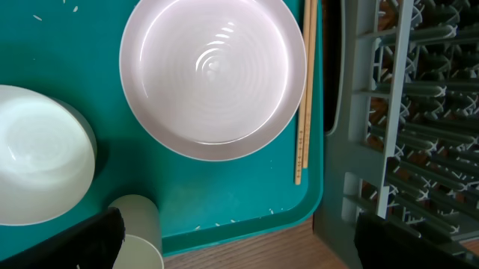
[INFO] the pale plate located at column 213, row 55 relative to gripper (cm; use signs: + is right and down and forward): -2.7, -3.6, 19.3
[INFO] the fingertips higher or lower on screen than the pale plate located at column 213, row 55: lower
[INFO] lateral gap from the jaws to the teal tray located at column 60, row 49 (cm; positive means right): -16.6
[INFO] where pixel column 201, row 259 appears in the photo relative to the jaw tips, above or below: below
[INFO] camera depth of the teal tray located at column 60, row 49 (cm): 22.3
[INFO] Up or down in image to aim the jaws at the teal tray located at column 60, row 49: up
